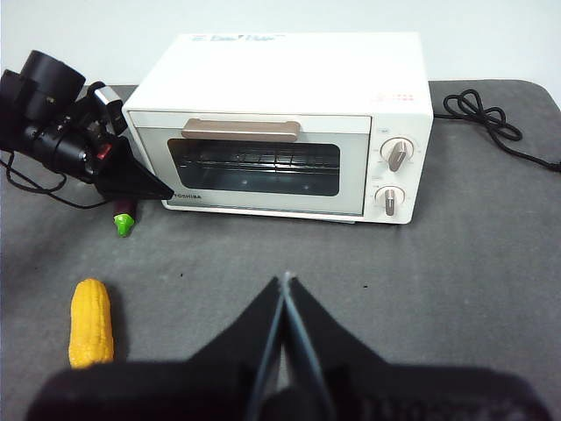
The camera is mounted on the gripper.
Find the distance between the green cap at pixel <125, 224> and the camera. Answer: 588 mm
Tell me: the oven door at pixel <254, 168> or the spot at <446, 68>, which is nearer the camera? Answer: the oven door at pixel <254, 168>
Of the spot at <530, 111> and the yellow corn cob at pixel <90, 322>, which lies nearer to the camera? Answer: the yellow corn cob at pixel <90, 322>
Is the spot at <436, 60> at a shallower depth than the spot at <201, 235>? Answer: no
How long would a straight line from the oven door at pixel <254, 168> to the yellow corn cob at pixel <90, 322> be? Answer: 266 mm
